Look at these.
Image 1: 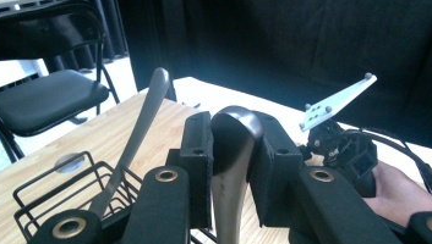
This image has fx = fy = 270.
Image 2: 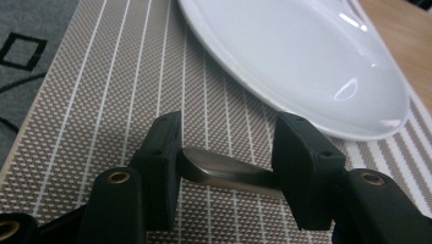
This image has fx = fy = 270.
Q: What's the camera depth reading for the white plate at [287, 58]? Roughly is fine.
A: 206mm
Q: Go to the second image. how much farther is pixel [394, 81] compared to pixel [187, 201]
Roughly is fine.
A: 114mm
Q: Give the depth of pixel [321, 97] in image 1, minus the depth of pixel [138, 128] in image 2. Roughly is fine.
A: 1099mm
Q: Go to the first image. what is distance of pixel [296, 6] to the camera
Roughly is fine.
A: 1101mm
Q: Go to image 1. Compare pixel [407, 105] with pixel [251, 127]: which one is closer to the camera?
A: pixel [251, 127]
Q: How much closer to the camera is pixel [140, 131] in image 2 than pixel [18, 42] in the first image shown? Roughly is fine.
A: 608mm
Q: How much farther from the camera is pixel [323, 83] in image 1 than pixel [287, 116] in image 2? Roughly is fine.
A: 1088mm
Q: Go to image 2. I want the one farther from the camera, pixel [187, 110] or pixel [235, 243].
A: pixel [187, 110]
